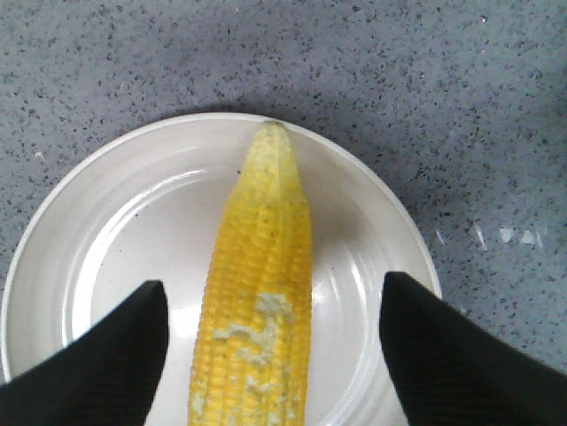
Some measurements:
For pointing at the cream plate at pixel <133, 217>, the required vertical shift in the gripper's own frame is down.
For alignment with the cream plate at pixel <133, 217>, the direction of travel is left.
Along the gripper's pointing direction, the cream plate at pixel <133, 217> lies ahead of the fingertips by 10.3 cm.
